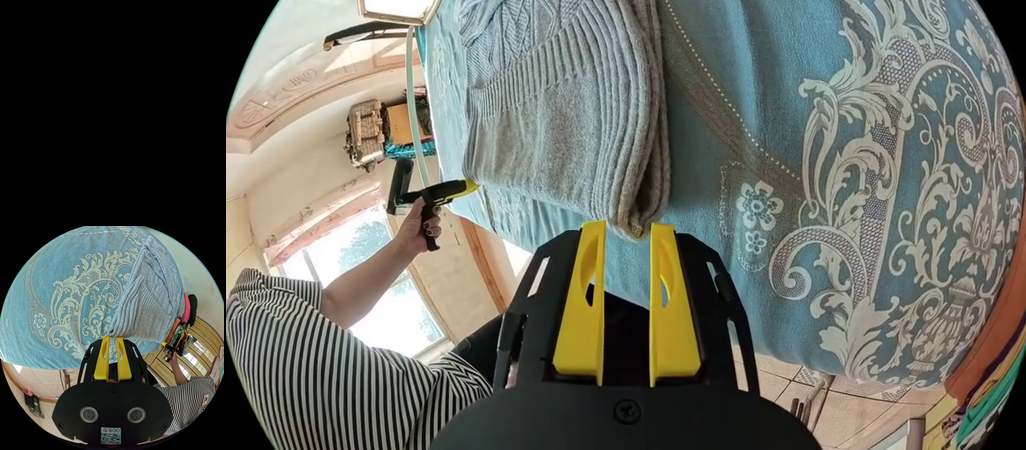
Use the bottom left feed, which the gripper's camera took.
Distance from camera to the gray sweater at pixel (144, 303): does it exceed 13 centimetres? yes
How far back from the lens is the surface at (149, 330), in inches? ~13.7 inches
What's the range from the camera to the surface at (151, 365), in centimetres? ~233.0 centimetres
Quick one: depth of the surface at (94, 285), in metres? ~0.152 metres
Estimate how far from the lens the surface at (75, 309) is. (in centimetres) ~16.3 centimetres
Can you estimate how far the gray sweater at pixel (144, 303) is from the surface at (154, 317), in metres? ~0.157 metres
